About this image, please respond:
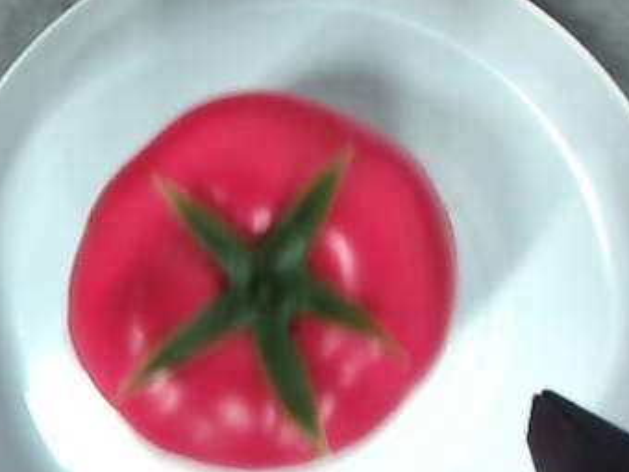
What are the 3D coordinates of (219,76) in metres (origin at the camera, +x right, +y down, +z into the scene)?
(-0.025, -0.042, 0.217)

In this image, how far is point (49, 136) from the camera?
21.9 cm

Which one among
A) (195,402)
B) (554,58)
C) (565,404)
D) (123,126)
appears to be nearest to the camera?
(565,404)

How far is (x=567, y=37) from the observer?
0.639 feet

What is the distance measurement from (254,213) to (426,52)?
0.252ft

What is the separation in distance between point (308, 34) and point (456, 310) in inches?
3.14

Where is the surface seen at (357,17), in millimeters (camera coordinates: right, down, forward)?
(11, -55, 213)

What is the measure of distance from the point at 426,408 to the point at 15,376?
4.36 inches

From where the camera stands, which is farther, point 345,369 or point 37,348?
point 37,348

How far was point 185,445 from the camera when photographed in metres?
0.168

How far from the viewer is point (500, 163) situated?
0.213 m

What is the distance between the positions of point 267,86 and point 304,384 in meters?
0.090

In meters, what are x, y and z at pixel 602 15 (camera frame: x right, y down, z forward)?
(0.069, -0.054, 0.212)

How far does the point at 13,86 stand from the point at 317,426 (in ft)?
0.388

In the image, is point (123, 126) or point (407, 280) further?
point (123, 126)

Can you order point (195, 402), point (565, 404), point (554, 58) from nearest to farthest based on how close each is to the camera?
1. point (565, 404)
2. point (195, 402)
3. point (554, 58)

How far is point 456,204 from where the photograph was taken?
214 millimetres

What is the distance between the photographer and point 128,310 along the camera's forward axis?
0.533 ft

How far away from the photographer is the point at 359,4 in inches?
8.32

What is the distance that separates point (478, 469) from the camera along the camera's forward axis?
0.711 feet

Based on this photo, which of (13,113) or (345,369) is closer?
(345,369)

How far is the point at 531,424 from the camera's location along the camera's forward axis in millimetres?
128

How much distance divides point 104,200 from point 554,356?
11.6 cm
